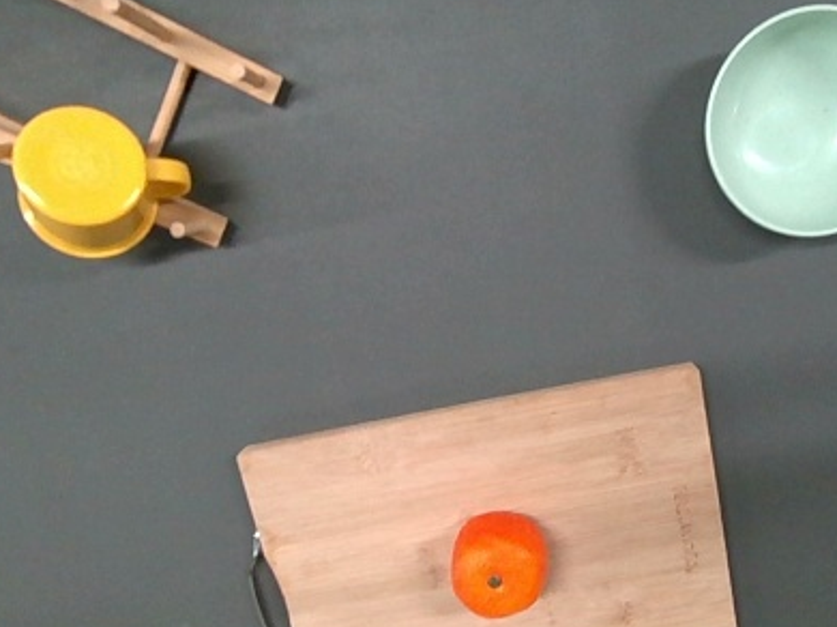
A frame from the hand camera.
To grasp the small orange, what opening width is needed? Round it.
7 centimetres.

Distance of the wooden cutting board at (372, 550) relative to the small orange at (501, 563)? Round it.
11 centimetres.

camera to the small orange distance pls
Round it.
55 centimetres.

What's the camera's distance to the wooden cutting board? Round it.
60 centimetres.

